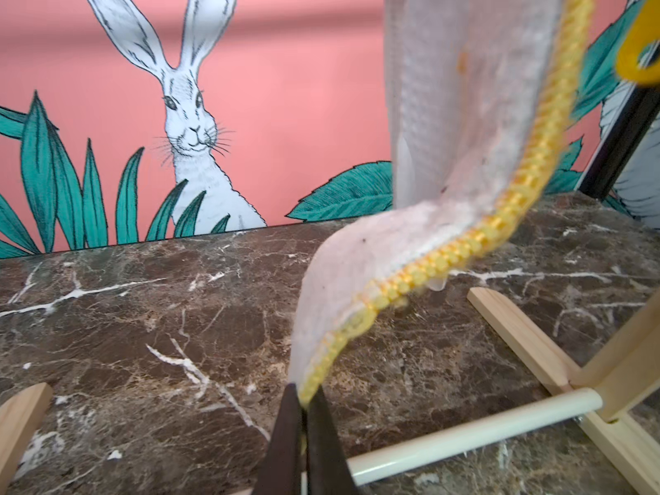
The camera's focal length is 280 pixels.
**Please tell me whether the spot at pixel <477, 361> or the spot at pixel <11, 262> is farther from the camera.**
spot at pixel <11, 262>

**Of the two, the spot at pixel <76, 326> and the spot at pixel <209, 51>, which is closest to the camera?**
spot at pixel <76, 326>

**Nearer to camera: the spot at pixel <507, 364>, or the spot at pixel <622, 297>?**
spot at pixel <507, 364>

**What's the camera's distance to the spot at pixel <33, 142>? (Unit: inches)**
11.9

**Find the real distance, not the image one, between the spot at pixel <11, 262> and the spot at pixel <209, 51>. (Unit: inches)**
14.5

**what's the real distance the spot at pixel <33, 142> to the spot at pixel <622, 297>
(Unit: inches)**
27.2

